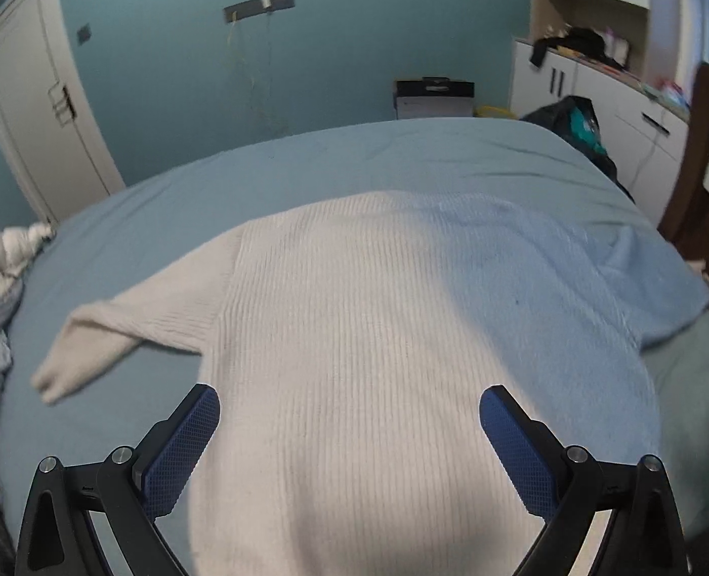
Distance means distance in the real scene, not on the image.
### how far between the spot at pixel x=530, y=56 and the spot at pixel x=603, y=339
Reply in plain English.
Somewhere around 1.70m.

### Is the spot at pixel x=603, y=339 more than 0.56m from where the picture was taken? (yes/no)
No.

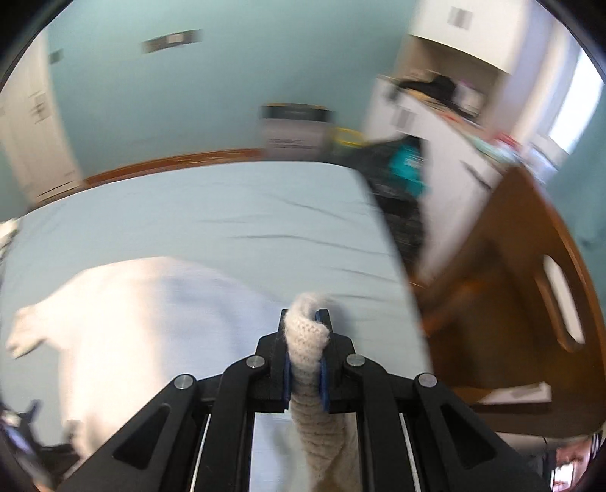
### how far between the spot at pixel x=371, y=346 and the spot at pixel x=206, y=384
Reply in plain English.
Somewhere around 0.40m.

### Is the spot at pixel x=198, y=397 more than 0.03m from where the picture was taken? (yes/no)
Yes.

